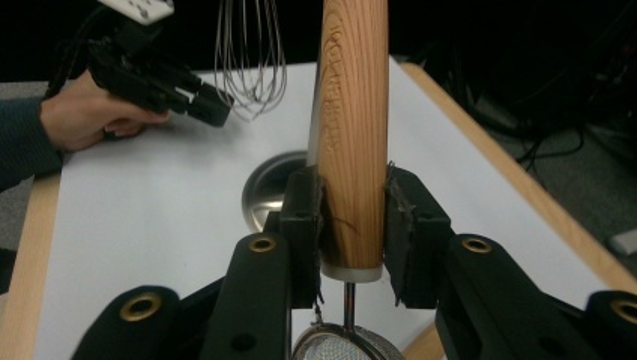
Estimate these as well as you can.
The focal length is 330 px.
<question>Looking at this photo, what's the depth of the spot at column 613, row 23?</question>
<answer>I'd say 1.042 meters.</answer>
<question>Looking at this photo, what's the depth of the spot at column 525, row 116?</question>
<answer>I'd say 1.465 meters.</answer>
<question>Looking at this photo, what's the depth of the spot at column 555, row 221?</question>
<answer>I'd say 0.396 meters.</answer>
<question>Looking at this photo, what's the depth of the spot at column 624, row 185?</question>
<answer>I'd say 1.370 meters.</answer>
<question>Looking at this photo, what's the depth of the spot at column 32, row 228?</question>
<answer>I'd say 0.309 meters.</answer>
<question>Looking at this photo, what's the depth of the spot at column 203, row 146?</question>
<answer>I'd say 0.398 meters.</answer>
